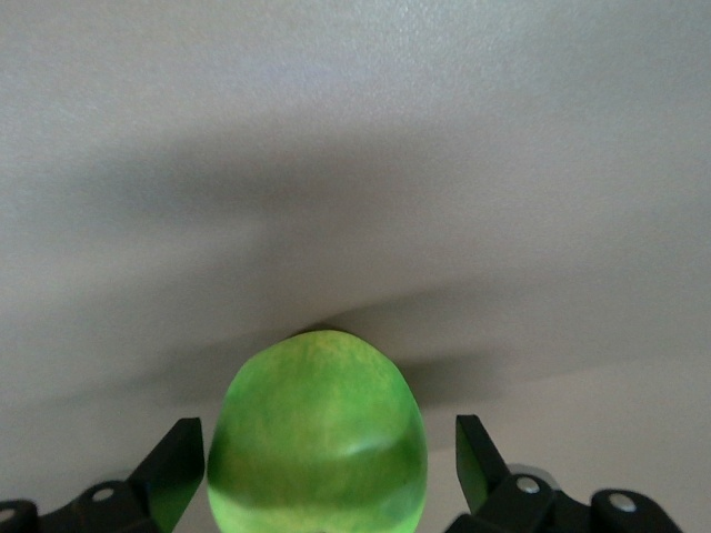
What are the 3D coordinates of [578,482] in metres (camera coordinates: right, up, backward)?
(0.111, -0.108, -0.215)

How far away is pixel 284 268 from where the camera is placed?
0.558 feet

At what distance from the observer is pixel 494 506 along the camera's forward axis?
9.6 cm

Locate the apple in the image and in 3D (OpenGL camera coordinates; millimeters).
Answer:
(317, 439), at (-12, -51, -128)

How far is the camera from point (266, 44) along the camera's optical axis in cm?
14.0

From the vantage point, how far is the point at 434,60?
142 millimetres

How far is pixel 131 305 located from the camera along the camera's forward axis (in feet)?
0.58

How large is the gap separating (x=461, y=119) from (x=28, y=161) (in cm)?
15.6

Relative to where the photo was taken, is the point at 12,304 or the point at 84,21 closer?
the point at 84,21

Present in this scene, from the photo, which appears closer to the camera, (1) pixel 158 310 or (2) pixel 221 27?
(2) pixel 221 27

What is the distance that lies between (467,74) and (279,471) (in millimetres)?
140

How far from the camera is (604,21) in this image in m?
0.14

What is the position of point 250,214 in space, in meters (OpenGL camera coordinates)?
(-0.040, 0.020, -0.162)

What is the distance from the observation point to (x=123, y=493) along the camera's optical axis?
10.4 centimetres

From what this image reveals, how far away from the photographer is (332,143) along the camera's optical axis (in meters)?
0.15

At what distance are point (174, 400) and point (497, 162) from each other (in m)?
0.17

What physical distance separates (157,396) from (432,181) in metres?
0.15

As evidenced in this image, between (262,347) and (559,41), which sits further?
(262,347)
